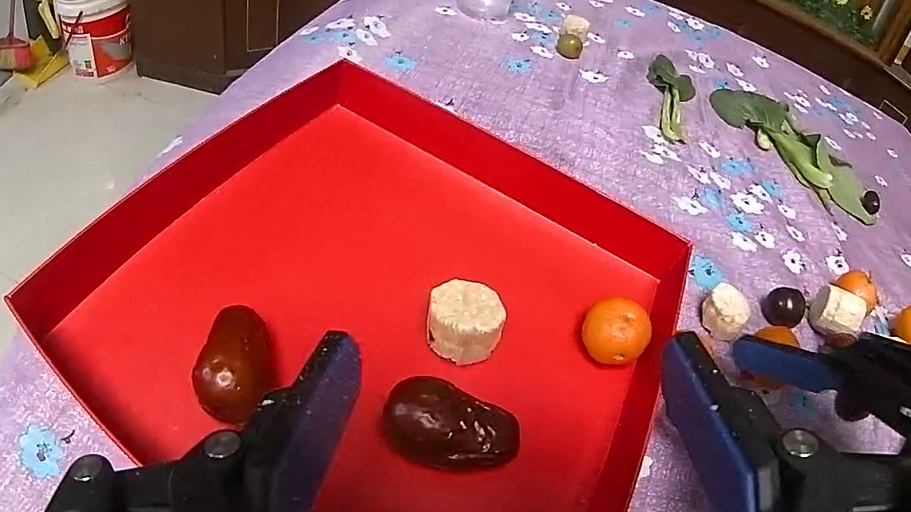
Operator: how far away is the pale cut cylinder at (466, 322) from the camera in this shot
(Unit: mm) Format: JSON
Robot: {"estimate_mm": 201}
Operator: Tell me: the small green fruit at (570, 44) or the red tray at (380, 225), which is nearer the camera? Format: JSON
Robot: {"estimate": "red tray"}
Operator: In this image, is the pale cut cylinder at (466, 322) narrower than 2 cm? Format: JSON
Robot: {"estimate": false}
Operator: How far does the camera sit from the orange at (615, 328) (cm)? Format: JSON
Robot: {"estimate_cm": 22.2}
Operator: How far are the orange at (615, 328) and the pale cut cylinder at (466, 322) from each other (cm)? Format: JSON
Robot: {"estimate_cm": 6.8}
